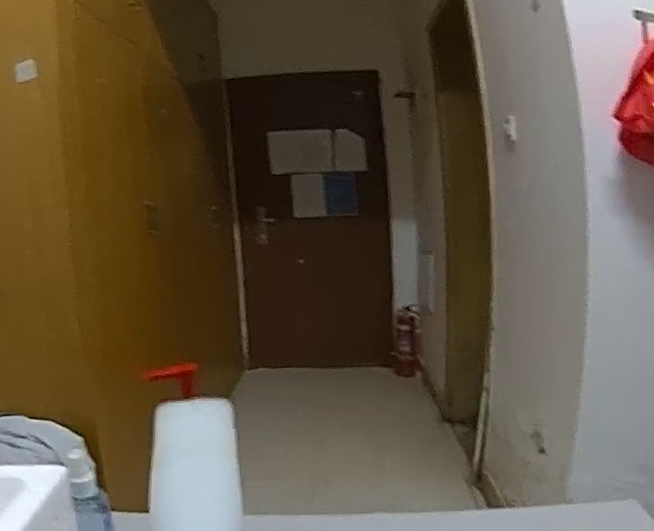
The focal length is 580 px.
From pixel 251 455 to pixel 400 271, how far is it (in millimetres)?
1866

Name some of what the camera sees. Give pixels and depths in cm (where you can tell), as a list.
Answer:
- small clear spray bottle (87,501)
- red nozzle (184,369): 40.0 cm

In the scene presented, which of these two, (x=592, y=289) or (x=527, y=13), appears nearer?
(x=592, y=289)

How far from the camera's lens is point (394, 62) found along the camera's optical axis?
3841 mm

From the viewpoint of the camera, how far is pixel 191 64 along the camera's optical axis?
2.973 metres

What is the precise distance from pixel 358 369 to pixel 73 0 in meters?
3.059

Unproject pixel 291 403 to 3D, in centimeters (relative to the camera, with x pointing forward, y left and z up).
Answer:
(325.9, 20.1, -79.7)

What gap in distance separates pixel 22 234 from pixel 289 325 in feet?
8.919

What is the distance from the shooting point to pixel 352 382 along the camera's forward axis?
12.036 ft

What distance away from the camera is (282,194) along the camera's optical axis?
3.933 m

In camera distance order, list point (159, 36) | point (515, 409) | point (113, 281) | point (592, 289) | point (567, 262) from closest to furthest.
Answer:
point (592, 289)
point (567, 262)
point (113, 281)
point (515, 409)
point (159, 36)

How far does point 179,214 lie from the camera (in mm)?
2531

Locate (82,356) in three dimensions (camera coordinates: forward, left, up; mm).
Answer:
(1413, 646, -230)

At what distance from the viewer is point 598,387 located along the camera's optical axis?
1297mm

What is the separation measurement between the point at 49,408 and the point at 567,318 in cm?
142.9

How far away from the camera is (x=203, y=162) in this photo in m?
3.095

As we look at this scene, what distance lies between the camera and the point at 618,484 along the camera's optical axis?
131.3 cm

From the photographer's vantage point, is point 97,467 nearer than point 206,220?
Yes
